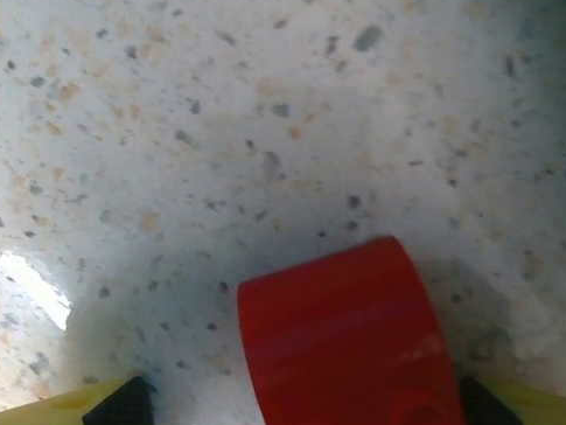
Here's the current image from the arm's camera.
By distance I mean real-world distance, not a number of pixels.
Pixel 477,100 and pixel 230,214 are 5.1 centimetres apart.
The estimated distance from the red lego @ 353,359 to pixel 550,186 is 5.1 centimetres.
In camera coordinates, the red lego @ 353,359 has a depth of 7.2 centimetres.
Pixel 550,186 lies at roughly 8.6 centimetres from the camera.
Pixel 476,190 and pixel 557,295 sit about 2.8 centimetres from each other.
From the lens, pixel 477,100 is about 8.4 centimetres away.
